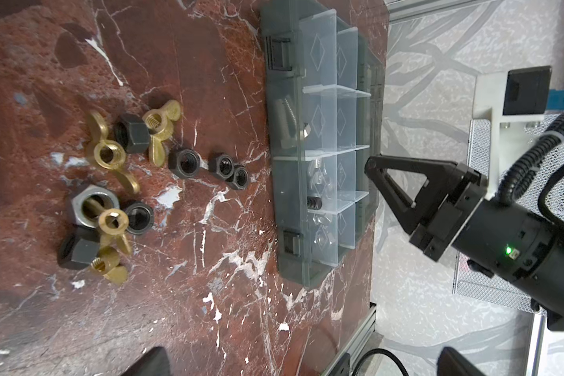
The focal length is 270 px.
Between the grey organizer box at 324,71 and the nut at 80,246, the one lying at greater depth is the grey organizer box.
The direct distance between the nut at 80,246 and the grey organizer box at 324,71 works out to 280 mm.
To fit around the nut at 80,246, the fingers should spread 21 mm.
